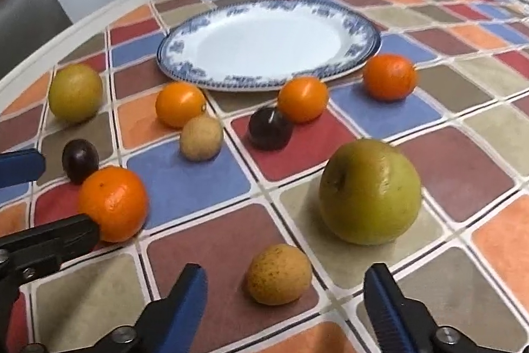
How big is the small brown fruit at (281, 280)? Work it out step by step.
Physical size ≈ 2.5 cm
Edge pixels: (256, 255), (299, 298)
Size in pixels = √((299 − 256)² + (298 − 255)²) = 61 px
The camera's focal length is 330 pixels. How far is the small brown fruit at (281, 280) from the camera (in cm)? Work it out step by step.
Depth = focal length × physical size / size in pixels = 330 × 2.5 / 61 = 13.5 cm
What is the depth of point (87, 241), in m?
0.120
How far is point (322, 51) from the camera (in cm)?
29.5
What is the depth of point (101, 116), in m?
0.249
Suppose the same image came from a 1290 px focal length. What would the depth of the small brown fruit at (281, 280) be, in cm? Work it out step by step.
Depth = focal length × physical size / size in pixels = 1290 × 2.5 / 61 = 52.9 cm
